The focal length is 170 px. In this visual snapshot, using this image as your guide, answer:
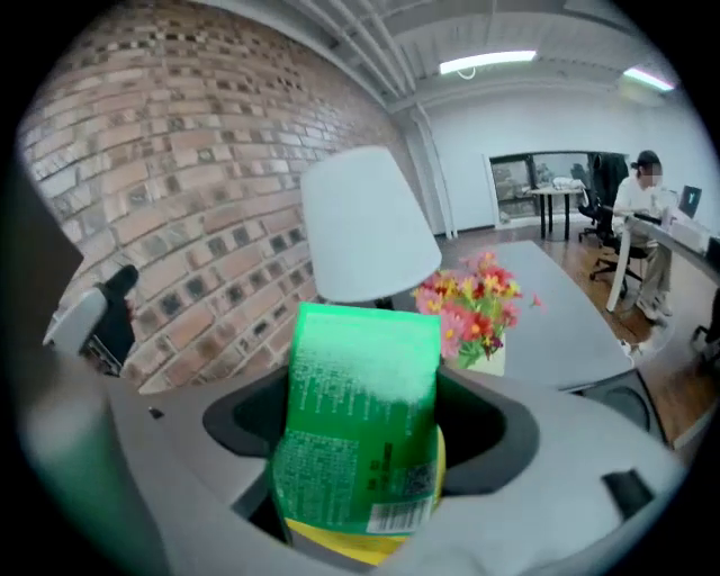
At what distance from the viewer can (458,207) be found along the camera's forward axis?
288.5 cm

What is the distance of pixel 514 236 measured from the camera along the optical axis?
2302mm

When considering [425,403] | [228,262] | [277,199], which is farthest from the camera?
[277,199]

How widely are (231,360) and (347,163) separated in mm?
474

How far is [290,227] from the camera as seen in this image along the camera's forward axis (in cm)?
52.8

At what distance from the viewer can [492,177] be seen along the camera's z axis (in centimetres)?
234.1

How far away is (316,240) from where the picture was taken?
210 mm

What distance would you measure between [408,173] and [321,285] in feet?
9.192

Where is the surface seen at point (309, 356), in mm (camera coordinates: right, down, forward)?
(-24, 33, 73)

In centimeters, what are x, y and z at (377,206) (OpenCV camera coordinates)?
(1.7, -9.0, 18.4)

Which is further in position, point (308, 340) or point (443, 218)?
point (443, 218)

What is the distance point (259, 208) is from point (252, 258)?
0.502 feet

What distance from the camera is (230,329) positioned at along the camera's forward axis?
0.345 metres

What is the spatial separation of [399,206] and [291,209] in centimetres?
47.7

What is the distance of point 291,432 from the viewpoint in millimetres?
60

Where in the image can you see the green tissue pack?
[363, 428]

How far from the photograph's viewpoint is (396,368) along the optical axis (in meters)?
0.071

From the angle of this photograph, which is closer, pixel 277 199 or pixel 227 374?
pixel 227 374
